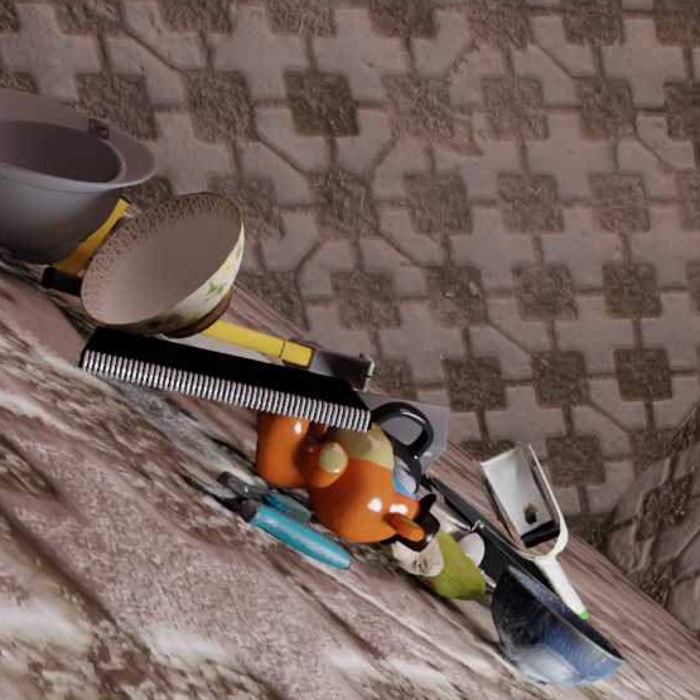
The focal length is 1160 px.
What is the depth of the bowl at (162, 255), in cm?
93.4
